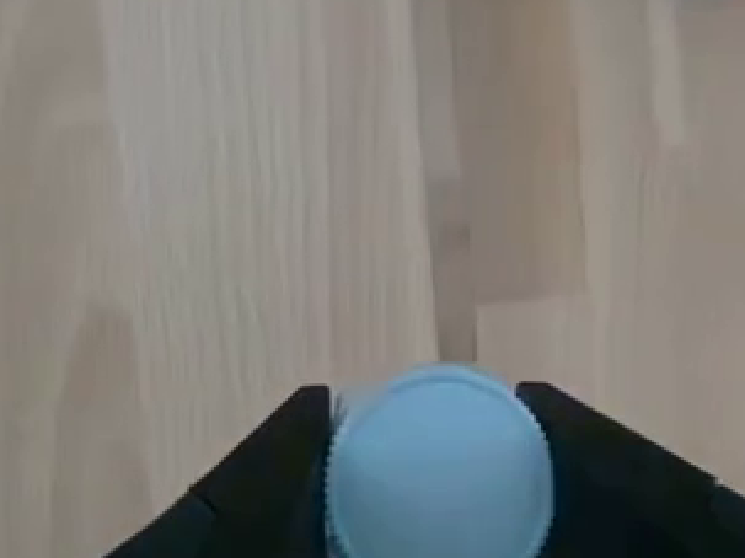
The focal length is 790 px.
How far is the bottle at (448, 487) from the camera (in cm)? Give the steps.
Physical size ≈ 2.4 cm
Edge pixels: (325, 487), (551, 487)
Size in the image = 551 - 325 = 226 px
Distance from the camera = focal length × physical size / size in the image = 790 × 2.4 / 226 = 8.4 cm
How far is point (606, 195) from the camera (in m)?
0.308
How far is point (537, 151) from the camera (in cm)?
30.2
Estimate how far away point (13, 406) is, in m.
0.225
